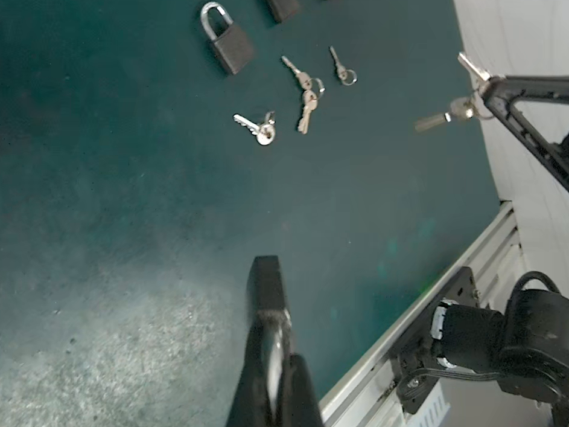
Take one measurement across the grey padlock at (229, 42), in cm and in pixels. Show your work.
Actual span: about 5.4 cm
Edge pixels: (205, 4), (244, 66)
Span in the image = sqrt((244 - 205)^2 + (66 - 4)^2) = 73 px
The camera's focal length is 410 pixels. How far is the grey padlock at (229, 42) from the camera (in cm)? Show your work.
Depth = focal length * actual span / span in the image = 410 * 5.4 / 73 = 30.3 cm
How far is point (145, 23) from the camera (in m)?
0.279
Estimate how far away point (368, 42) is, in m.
0.454
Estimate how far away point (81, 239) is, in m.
0.238
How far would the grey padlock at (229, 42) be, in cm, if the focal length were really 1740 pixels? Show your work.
Depth = focal length * actual span / span in the image = 1740 * 5.4 / 73 = 128.7 cm
